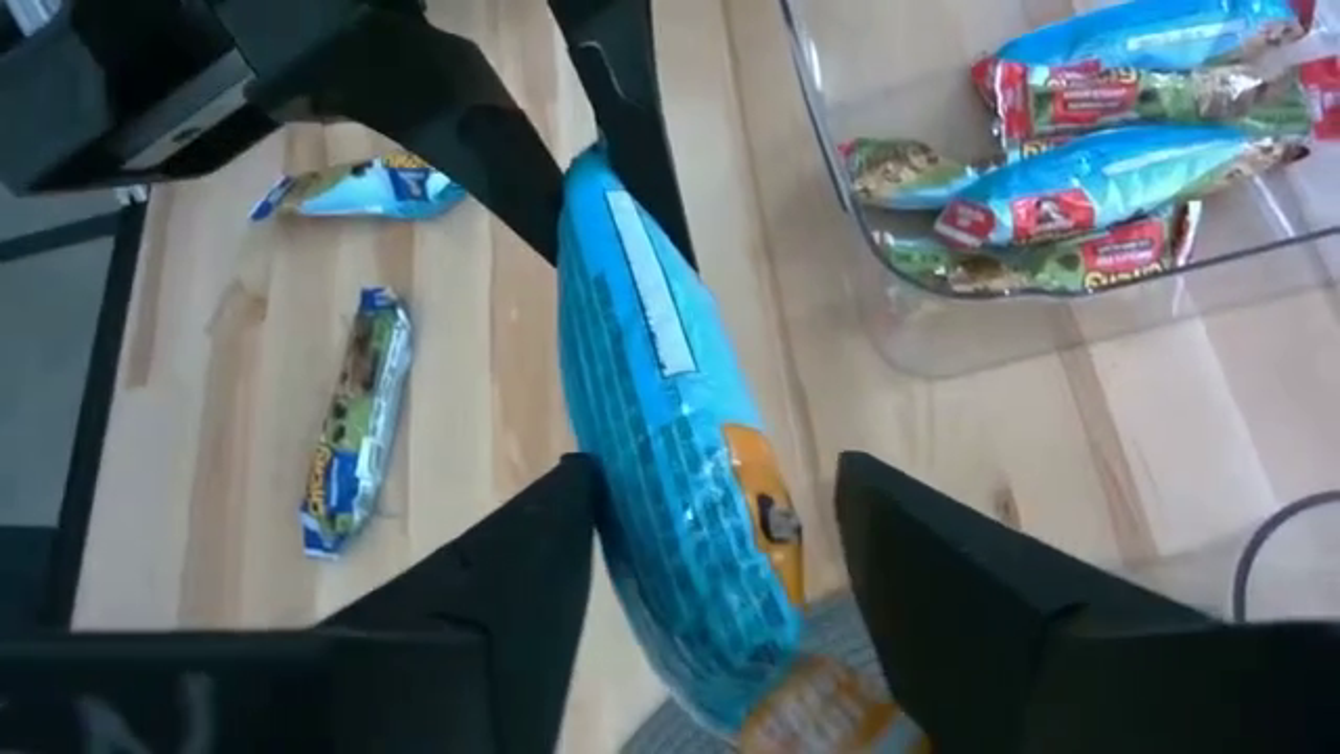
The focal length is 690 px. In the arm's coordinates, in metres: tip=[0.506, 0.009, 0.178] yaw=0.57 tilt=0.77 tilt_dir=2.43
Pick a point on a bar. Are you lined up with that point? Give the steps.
Bar: pixel (660, 398)
Spot straight below the gripper: (734, 491)
Gap right in the picture ≈ -0.007 m
Gap up in the picture ≈ 0.011 m
Picture right, in the arm's axes = (cos(yaw), sin(yaw)) = (cos(0.57), sin(0.57)) = (0.842, 0.540)
Picture up, in the arm's axes = (-sin(yaw), cos(yaw)) = (-0.540, 0.842)
Move = gap right × picture right + gap up × picture up = -0.007 × (0.842, 0.540) + 0.011 × (-0.540, 0.842) = (-0.012, 0.005) m
New position = tip + move = (0.506, 0.009) + (-0.012, 0.005) = (0.494, 0.014) m
Length of the move = √((-0.012)² + 0.005²) = 0.013 m
Lined up (within 0.02 m)? 0.013 < 0.02, so yes
